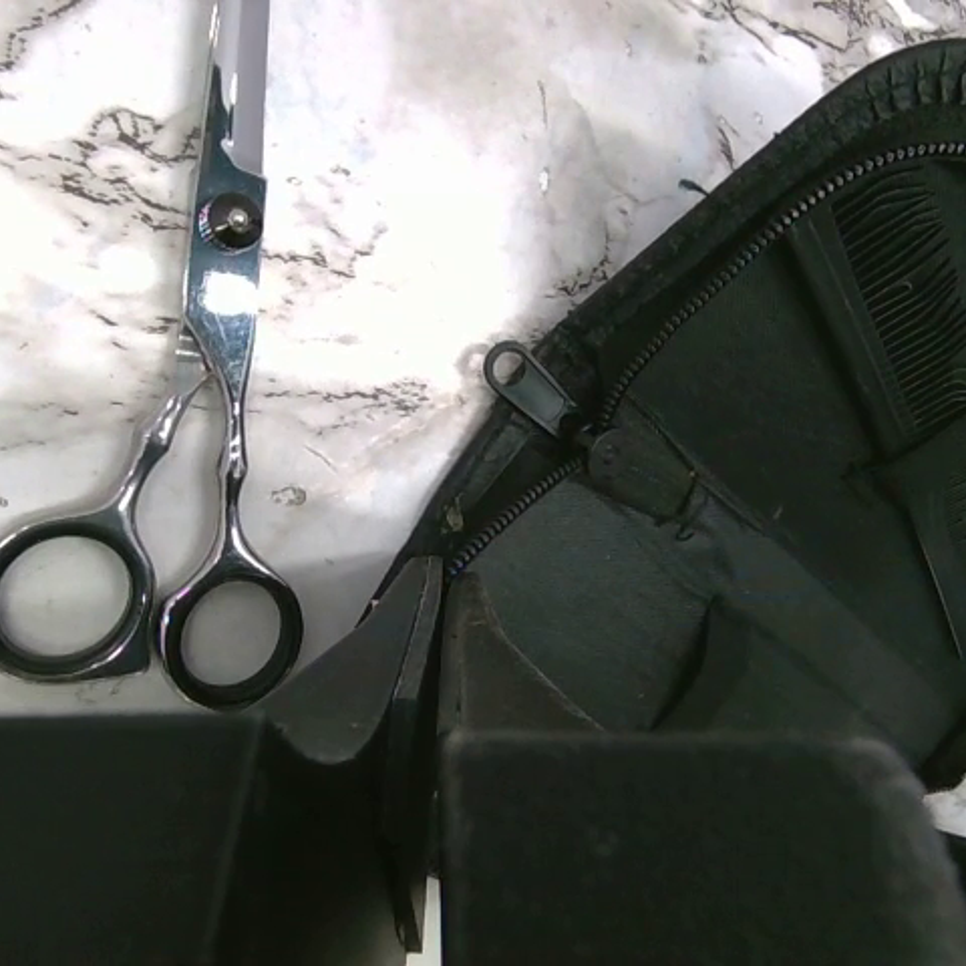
Aligning the TCP with the plain scissors requires a shift to the left.
The z-distance from the camera to the plain scissors is 5.0 inches.
